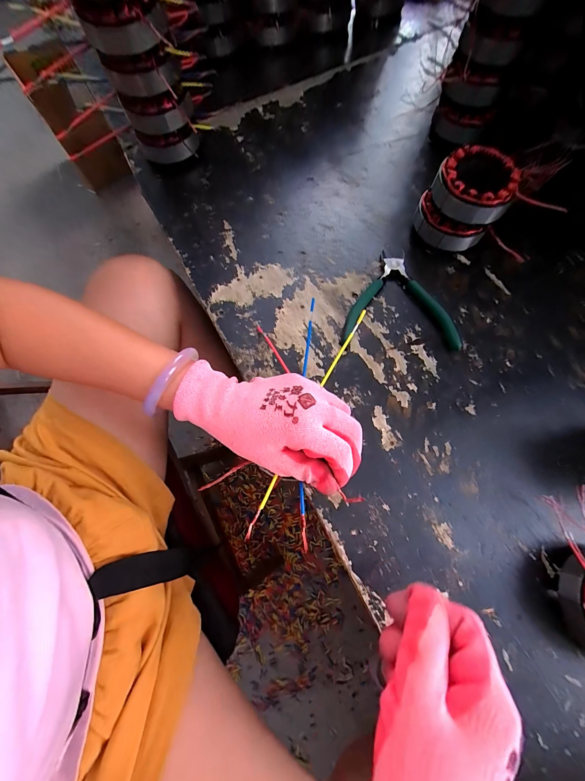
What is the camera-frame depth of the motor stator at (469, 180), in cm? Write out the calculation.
Edge pixels: (430, 187), (518, 187)
Real size across the view ~ 9.9 cm
Size in the image = 518 - 430 = 88 px
Focal length ~ 300 px
Distance from the camera = focal length * real size / size in the image = 300 * 9.9 / 88 = 33.8 cm
